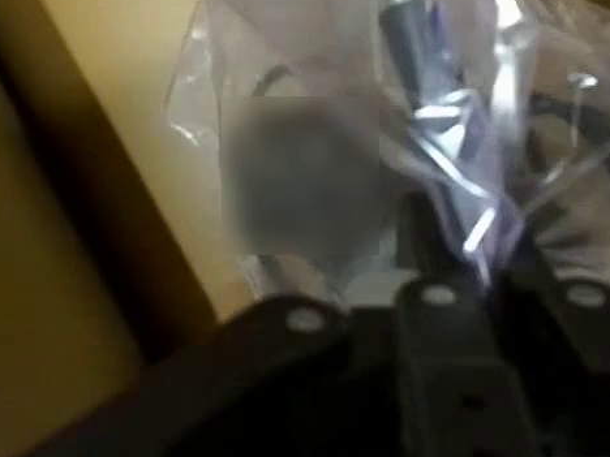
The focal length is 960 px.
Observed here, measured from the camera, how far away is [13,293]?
2.147 ft

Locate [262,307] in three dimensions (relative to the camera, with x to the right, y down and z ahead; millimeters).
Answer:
(-6, 10, 124)

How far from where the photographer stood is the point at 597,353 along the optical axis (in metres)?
0.12

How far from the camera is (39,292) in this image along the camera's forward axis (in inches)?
27.10

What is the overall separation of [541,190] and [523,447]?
2.96 inches

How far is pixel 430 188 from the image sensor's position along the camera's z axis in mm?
161

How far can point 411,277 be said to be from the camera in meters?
0.14

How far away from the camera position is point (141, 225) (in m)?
0.79

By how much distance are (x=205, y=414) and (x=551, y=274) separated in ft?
0.20

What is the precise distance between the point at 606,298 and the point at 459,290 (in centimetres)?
2.0

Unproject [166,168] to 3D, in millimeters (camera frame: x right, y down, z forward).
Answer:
(-112, -49, 768)

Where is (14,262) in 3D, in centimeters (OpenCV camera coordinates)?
(-20.4, 2.3, 67.3)

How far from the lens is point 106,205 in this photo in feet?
2.64

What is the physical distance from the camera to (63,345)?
2.255ft

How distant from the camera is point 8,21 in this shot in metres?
0.79
